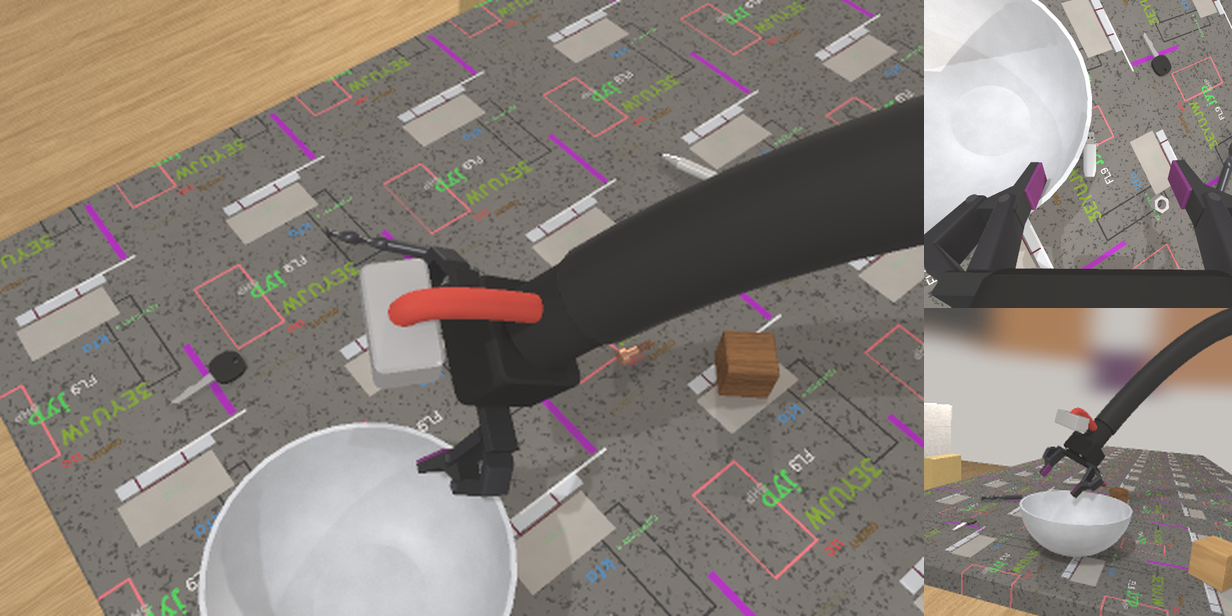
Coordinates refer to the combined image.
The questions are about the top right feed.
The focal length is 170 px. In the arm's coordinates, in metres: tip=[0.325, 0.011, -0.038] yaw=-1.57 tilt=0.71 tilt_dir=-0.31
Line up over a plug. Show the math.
Plug: pixel (1090, 156)
Where the gripper would land if lowered straight down: (1090, 168)
Gap right in the image ≈ 0.000 m
Gap up in the image ≈ 0.011 m
Image right, in the arm's axes = (cos(yaw), sin(yaw)) = (cos(-1.57), sin(-1.57)) = (0.001, -1.000)
Image up, in the arm's axes = (-sin(yaw), cos(yaw)) = (1.000, 0.001)
Move = gap right × image right + gap up × image up = 0.000 × (0.001, -1.000) + 0.011 × (1.000, 0.001) = (0.011, 0.000) m
New position = tip + move = (0.325, 0.011) + (0.011, 0.000) = (0.336, 0.011) m
Length of the move = √(0.011² + 0.000²) = 0.011 m
Lined up before the move (within 0.02 m)? 0.011 < 0.02, so yes
